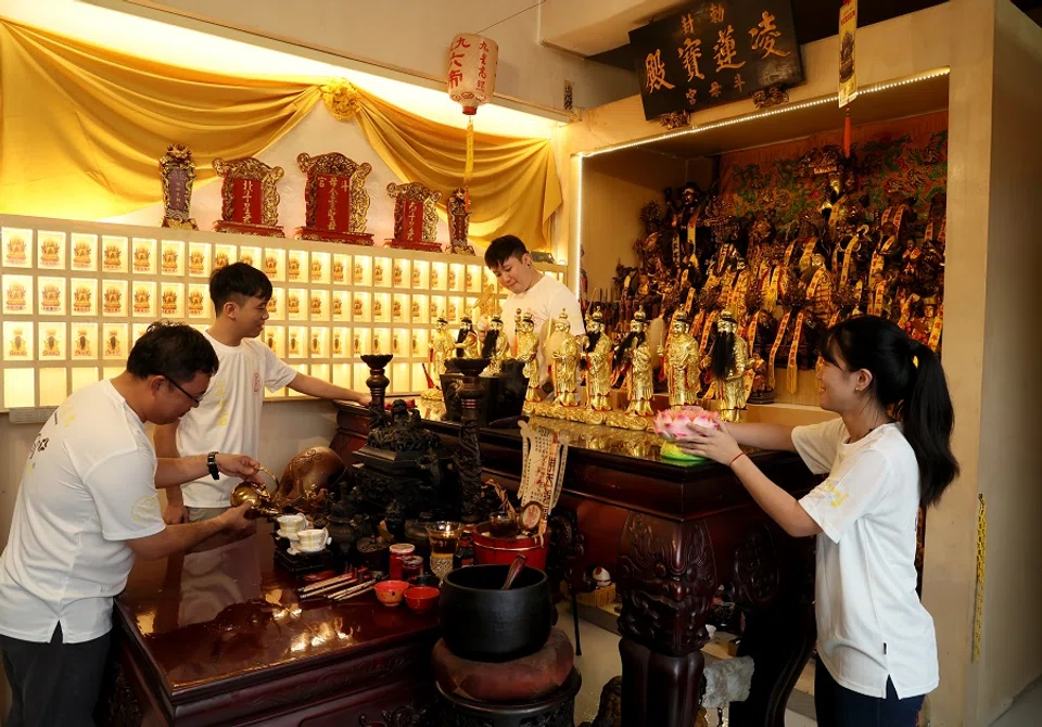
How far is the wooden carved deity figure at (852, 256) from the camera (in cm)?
465.2
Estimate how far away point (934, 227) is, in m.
4.39
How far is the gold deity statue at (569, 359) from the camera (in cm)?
254.7
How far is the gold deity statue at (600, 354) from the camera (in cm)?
246.7
